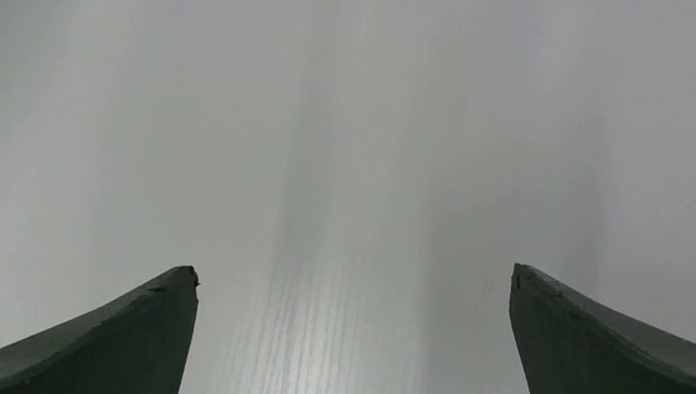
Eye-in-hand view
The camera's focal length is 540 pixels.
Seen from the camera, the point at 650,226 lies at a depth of 0.228 m.
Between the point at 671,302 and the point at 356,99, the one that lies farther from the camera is the point at 356,99.
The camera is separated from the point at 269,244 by 0.275 m.
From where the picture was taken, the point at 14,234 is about 0.322 m away.
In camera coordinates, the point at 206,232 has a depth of 0.286 m.
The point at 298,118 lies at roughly 0.288 m from the camera.
